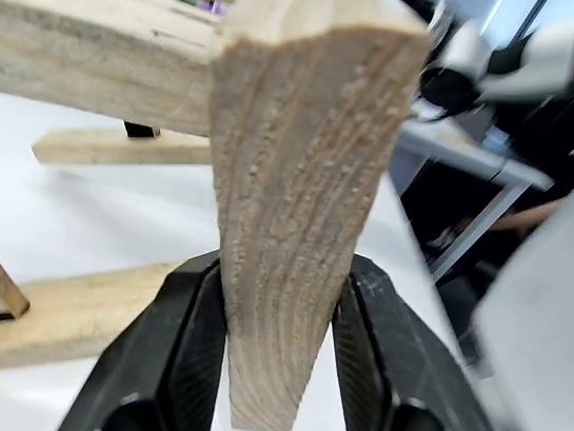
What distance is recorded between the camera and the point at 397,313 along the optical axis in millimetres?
61

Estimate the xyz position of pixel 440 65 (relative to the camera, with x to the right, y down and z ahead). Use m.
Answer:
(0.156, -0.150, 0.337)

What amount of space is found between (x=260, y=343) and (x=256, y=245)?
0.032 metres

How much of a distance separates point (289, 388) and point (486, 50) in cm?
39.6

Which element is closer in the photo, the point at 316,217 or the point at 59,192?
the point at 316,217

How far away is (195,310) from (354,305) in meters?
0.033

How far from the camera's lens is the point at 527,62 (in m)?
0.335

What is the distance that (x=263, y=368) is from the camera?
88mm

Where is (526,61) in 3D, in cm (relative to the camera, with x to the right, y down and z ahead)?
(24.2, -15.4, 33.5)

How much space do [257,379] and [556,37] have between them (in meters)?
0.413

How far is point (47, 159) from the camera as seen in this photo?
1.039 feet

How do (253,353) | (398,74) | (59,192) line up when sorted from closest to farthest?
(398,74) < (253,353) < (59,192)

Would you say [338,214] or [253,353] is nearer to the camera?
[338,214]

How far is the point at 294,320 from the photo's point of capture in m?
0.075

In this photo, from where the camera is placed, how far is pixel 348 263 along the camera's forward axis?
66 millimetres

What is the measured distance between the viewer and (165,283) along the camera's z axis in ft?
0.229

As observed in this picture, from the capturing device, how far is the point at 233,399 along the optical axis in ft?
0.331
